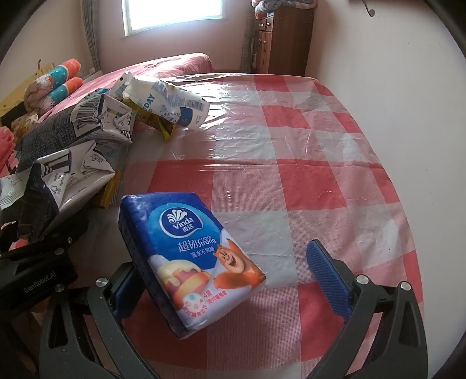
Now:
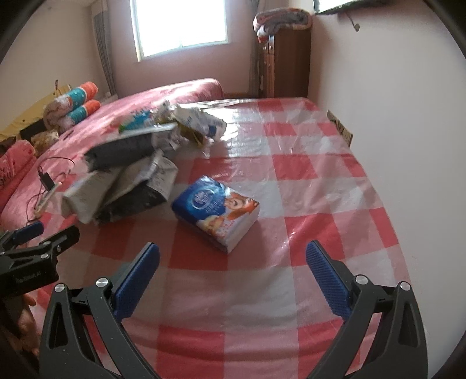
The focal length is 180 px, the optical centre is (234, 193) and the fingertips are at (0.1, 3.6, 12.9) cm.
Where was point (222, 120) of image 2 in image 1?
[203, 100]
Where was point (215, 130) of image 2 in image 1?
[191, 114]
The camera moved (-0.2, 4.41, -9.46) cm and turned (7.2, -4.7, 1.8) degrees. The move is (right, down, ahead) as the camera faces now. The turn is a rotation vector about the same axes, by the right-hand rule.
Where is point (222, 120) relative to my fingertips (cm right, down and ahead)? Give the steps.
Match in image 1: (203, 100)
Lens distortion: too large to triangulate
Estimated depth ≈ 28.2 cm
Right of the camera ≈ -2.0 cm
Down from the camera ≈ -12.0 cm
From the fingertips = (right, down, depth) - fingertips = (-2.0, -12.0, 28.2) - (0.1, 3.6, 12.9) = (-2.1, -15.6, 15.3) cm
Is that point where the fingertips would close? no
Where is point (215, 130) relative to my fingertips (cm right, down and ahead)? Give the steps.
Match in image 1: (191, 114)
Lens distortion: too large to triangulate
Estimated depth ≈ 27.2 cm
Right of the camera ≈ -3.0 cm
Down from the camera ≈ -10.0 cm
From the fingertips = (right, down, depth) - fingertips = (-3.0, -10.0, 27.2) - (0.1, 3.6, 12.9) = (-3.1, -13.6, 14.3) cm
Is that point where the fingertips would close? no
